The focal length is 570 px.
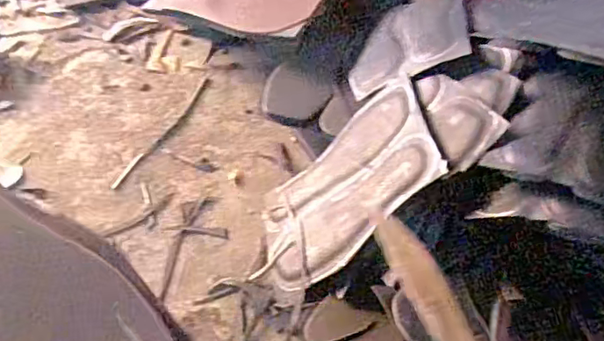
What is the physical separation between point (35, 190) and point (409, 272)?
532 millimetres

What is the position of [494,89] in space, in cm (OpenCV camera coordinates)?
(21.4, -9.0, 63.6)

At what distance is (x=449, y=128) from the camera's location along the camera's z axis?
2.046ft

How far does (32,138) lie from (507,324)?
70.6cm

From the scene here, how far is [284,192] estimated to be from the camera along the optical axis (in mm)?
763

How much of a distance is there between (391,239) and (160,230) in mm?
323

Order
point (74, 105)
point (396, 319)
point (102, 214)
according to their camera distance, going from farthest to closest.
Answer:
1. point (74, 105)
2. point (102, 214)
3. point (396, 319)

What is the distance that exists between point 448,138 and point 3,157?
2.073 feet

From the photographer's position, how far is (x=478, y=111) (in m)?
0.61

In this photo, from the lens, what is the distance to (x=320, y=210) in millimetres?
698

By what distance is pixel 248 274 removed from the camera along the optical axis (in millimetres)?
730

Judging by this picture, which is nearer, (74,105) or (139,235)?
(139,235)

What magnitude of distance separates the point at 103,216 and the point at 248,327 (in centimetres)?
25.4

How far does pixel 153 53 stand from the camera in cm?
94.4

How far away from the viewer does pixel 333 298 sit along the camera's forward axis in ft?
2.10

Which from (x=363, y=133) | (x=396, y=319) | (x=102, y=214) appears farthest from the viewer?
(x=102, y=214)

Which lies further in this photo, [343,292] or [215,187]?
[215,187]

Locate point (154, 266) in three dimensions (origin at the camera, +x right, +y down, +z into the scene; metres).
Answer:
(-0.190, 0.124, 0.737)

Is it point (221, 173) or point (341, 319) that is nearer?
point (341, 319)

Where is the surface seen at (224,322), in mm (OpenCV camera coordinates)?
(-95, 185, 701)

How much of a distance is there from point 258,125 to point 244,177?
0.292 ft

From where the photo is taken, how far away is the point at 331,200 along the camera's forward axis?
69.0 cm

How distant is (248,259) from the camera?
743mm
